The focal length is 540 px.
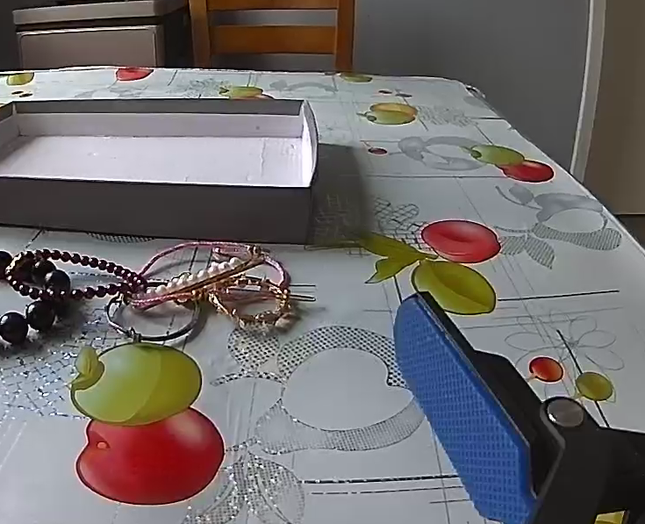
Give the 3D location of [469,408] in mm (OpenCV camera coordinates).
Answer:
(27, 26, 92)

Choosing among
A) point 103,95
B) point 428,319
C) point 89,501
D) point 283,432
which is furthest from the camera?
point 103,95

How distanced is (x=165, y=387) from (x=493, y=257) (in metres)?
0.208

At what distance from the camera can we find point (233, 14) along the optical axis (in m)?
1.329

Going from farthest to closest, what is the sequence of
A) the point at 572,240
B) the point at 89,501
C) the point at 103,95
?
1. the point at 103,95
2. the point at 572,240
3. the point at 89,501

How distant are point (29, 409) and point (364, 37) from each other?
152.8cm

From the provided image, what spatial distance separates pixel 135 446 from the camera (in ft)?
0.615

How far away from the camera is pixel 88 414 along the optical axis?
19.7cm

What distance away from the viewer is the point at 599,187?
1903mm

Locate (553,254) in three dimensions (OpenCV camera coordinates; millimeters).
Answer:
(150, 1, 328)

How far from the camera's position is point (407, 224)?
35.8cm

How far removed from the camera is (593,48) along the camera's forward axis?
152.9cm

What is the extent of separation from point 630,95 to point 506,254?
1845 millimetres

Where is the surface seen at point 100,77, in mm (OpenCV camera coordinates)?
(-310, -259, 685)

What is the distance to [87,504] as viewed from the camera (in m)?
0.161

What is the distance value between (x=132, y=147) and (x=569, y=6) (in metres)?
1.574

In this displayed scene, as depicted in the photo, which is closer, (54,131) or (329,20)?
(54,131)

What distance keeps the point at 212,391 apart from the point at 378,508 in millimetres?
87

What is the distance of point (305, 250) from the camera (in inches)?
12.77

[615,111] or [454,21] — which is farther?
[615,111]

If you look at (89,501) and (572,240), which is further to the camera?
(572,240)

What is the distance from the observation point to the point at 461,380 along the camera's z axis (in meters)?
0.095

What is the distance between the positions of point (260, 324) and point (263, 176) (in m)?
0.177
